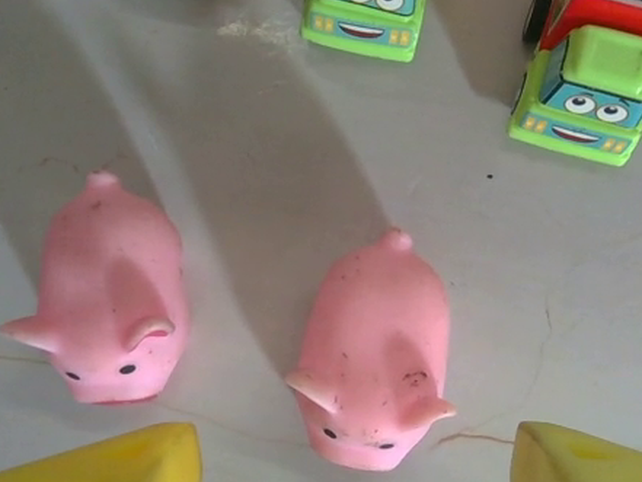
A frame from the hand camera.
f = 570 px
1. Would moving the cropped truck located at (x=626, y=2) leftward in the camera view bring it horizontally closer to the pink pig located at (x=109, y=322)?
yes
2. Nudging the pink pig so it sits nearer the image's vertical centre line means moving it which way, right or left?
right
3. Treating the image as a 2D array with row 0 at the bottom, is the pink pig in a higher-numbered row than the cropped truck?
no
